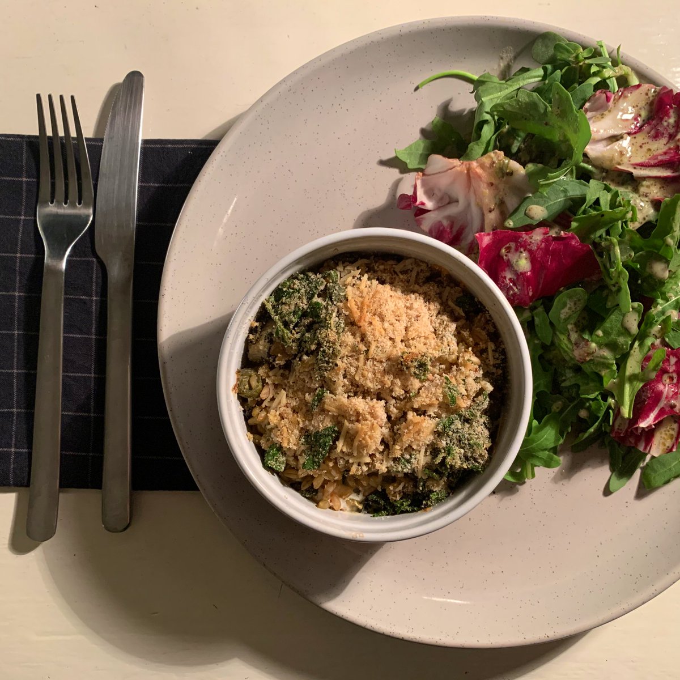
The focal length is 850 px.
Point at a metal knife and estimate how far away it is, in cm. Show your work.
Position in the image: (118, 288)
Edge pixels: (115, 530), (128, 74)
Size in the image = √((128 - 115)² + (530 - 74)²) = 456 px
Physical size ≈ 21.5 cm
Distance = focal length · physical size / size in the image = 850 · 21.5 / 456 = 40.1 cm
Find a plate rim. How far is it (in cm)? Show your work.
Position in the image: (175, 238)
Edge pixels: (351, 38), (432, 643)
Size in the image = √((432 - 351)² + (643 - 38)²) = 610 px
Physical size ≈ 26.9 cm
Distance = focal length · physical size / size in the image = 850 · 26.9 / 610 = 37.5 cm
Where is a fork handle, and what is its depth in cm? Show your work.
Position in the image: (48, 407)
Edge pixels: (42, 540), (54, 260)
Size in the image = √((54 - 42)² + (540 - 260)²) = 280 px
Physical size ≈ 13.2 cm
Distance = focal length · physical size / size in the image = 850 · 13.2 / 280 = 40.1 cm
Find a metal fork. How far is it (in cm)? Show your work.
Position in the image: (50, 339)
Edge pixels: (40, 540), (71, 98)
Size in the image = √((71 - 40)² + (540 - 98)²) = 443 px
Physical size ≈ 20.9 cm
Distance = focal length · physical size / size in the image = 850 · 20.9 / 443 = 40.1 cm
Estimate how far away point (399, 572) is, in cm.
37.8
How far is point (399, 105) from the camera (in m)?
0.39
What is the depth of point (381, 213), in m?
0.39
